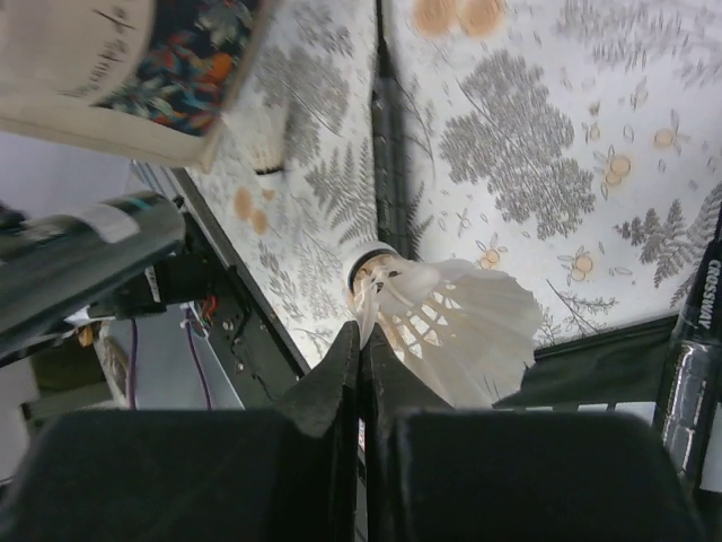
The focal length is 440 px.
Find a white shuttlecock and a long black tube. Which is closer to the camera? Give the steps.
White shuttlecock: pixel (459, 322), depth ≈ 16.6 cm
Long black tube: pixel (63, 260), depth ≈ 26.3 cm
Comparison: 16.6 < 26.3
Closer: white shuttlecock
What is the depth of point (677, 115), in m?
0.23
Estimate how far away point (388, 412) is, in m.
0.07
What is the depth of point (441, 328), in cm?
16.5
